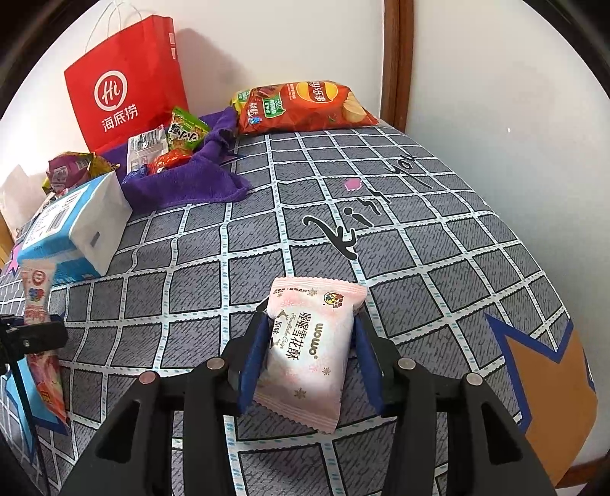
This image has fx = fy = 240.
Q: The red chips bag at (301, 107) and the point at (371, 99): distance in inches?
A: 12.2 inches
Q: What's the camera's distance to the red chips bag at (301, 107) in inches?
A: 11.1 inches
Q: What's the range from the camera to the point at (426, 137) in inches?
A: 16.6 inches
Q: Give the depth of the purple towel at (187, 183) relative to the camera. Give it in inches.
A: 7.2 inches
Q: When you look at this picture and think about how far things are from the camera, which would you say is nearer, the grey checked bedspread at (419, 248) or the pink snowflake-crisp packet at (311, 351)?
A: the pink snowflake-crisp packet
